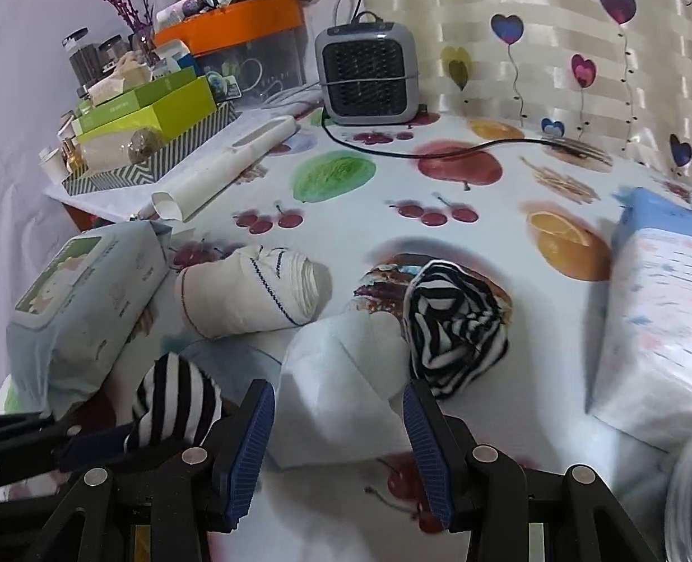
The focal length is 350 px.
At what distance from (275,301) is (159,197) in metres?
0.212

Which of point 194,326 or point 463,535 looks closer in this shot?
point 463,535

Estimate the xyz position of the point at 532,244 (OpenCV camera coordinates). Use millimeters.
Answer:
(132, -27, 219)

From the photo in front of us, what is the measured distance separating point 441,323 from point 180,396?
0.119 metres

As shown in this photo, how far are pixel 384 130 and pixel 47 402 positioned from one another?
16.64 inches

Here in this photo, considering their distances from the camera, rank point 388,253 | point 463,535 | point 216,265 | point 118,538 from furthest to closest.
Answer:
point 388,253 > point 216,265 > point 463,535 > point 118,538

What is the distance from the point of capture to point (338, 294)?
0.699ft

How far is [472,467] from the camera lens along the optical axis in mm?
70

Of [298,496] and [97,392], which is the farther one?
[97,392]

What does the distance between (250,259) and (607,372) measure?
0.185 metres

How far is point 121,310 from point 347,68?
1.135 ft

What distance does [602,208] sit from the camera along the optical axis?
0.238 metres

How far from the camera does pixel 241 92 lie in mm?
559

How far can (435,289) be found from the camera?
0.549 ft

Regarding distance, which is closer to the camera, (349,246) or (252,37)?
(349,246)

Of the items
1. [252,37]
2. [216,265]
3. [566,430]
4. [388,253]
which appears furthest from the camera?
[252,37]

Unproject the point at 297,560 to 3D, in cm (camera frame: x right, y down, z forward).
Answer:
(-2.0, 11.8, 11.0)

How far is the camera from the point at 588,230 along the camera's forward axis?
8.71 inches

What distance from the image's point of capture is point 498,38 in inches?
14.09

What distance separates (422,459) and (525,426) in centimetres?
8.1

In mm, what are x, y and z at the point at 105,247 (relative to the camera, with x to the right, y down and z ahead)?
(-170, -27, 201)

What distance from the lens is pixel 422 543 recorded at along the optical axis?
109mm

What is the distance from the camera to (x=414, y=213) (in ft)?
0.851
